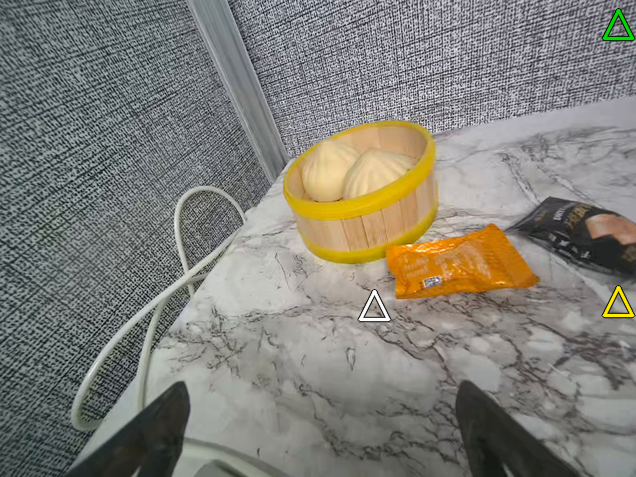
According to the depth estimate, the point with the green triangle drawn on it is 295 mm from the camera.
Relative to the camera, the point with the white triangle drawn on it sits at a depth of 209 mm.
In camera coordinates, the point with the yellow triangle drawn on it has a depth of 158 mm.
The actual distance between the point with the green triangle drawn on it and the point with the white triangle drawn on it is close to 397 mm.
